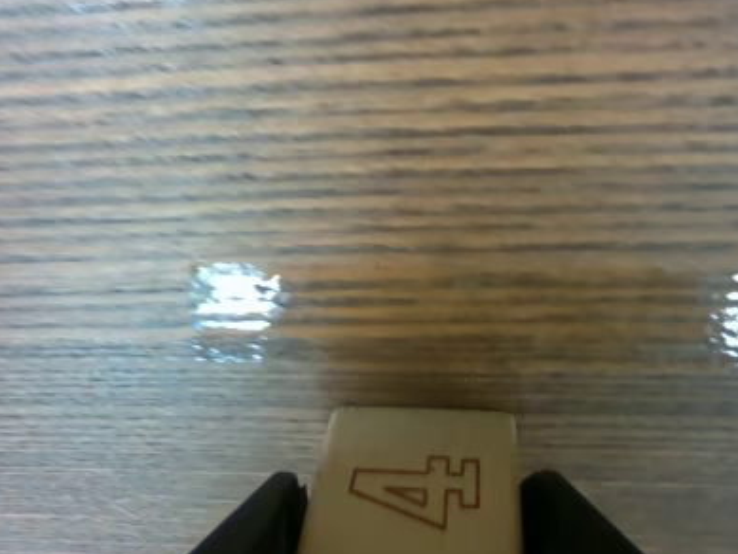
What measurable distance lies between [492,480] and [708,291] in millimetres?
40

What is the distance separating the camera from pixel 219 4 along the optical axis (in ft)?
0.230

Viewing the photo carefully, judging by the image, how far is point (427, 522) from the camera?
0.265 ft

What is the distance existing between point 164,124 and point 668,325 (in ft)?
0.238

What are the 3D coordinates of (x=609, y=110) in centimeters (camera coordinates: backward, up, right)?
(-6.9, 1.9, 2.8)

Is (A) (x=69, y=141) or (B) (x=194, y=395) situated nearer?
(A) (x=69, y=141)

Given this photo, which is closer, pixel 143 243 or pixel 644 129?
pixel 644 129

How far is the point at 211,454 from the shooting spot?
11.3 cm

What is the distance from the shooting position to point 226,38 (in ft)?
0.236

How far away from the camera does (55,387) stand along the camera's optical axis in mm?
109

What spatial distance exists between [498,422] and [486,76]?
0.052m

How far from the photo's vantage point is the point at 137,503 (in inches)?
4.92

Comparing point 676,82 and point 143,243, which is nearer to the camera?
point 676,82

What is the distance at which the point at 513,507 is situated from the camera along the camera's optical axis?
8.2 cm

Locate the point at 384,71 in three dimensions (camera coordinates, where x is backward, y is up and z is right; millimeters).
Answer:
(-71, 24, 2)

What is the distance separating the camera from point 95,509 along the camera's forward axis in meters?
0.128

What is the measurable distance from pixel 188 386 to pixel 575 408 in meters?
0.063

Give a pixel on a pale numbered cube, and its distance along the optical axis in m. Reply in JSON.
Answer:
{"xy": [416, 501], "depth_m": 0.083}
